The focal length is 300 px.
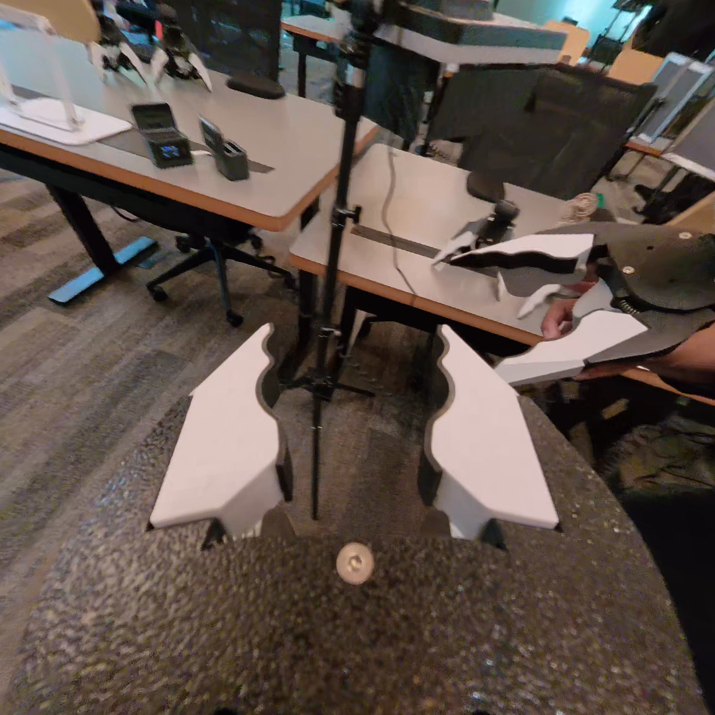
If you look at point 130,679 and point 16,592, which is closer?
point 130,679

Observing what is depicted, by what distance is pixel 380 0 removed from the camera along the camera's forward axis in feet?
1.04

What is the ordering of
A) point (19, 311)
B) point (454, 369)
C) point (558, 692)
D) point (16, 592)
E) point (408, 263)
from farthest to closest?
1. point (19, 311)
2. point (16, 592)
3. point (408, 263)
4. point (454, 369)
5. point (558, 692)

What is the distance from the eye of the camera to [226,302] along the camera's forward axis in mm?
1359

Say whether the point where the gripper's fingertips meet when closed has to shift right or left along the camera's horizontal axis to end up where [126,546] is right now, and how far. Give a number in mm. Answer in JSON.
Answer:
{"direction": "left", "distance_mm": 43}

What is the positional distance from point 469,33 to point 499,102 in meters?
0.14

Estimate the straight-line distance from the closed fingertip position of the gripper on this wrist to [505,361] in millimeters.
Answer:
106

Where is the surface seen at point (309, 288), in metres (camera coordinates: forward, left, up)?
(1.121, 0.180, 0.260)

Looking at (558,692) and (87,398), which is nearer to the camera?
(558,692)

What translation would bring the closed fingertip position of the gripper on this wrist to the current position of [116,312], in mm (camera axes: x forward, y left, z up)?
(1187, 1077, 184)

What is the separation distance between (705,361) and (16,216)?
8.534ft

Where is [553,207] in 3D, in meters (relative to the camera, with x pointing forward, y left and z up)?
(1.002, -0.656, 0.501)

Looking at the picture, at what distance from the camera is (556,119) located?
3.277 ft

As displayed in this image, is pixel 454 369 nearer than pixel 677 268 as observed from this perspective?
Yes

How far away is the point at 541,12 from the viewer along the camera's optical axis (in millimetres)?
3589

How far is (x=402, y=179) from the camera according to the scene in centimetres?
93.7

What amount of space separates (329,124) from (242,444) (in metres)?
1.14

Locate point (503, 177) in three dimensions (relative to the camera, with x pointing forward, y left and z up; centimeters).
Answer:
(112.1, -54.6, 67.3)

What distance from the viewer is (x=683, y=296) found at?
0.18 meters

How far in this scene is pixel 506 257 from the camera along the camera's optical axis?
0.799 ft

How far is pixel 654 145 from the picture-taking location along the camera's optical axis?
6.422ft

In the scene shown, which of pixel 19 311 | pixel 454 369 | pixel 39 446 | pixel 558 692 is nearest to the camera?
pixel 558 692

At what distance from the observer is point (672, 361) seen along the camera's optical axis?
22.5 centimetres

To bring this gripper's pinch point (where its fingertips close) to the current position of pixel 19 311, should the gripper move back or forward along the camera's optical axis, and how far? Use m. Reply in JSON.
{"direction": "forward", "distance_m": 1.112}

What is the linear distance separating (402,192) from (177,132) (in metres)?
0.57

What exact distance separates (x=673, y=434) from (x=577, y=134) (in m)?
1.36

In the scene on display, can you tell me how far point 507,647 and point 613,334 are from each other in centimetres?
20.2
